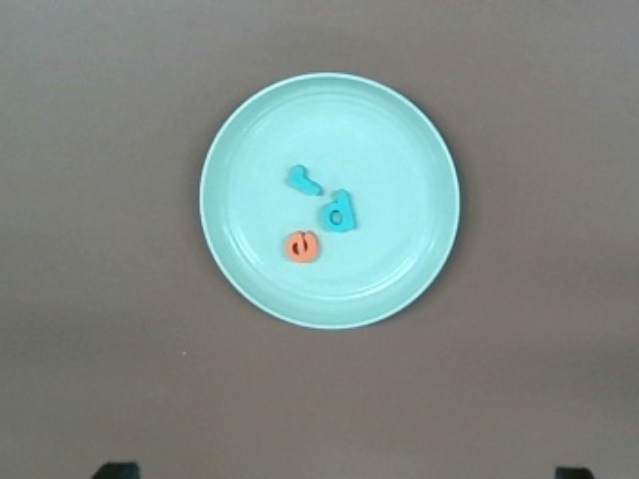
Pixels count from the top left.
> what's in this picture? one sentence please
a round pale green plate with three small letter-shaped pieces on it, two blue and one orange, sitting on a brownish surface.
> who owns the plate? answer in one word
unknown
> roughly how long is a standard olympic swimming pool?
an olympic swimming pool is 50 metres long.
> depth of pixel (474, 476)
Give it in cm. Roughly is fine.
Depth: 60 centimetres.
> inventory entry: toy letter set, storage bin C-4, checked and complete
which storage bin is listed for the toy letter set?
bin C-4
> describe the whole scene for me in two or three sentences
this is a top-down view of a plain grey-brown surface with a round mint-coloured plate on it. a few small letter shapes, two blue and one orange, lie near the middle of the plate. two dark tips, probably the gripper's, poke in at the bottom edge.
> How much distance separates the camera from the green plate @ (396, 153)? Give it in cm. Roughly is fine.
Its depth is about 54 centimetres.
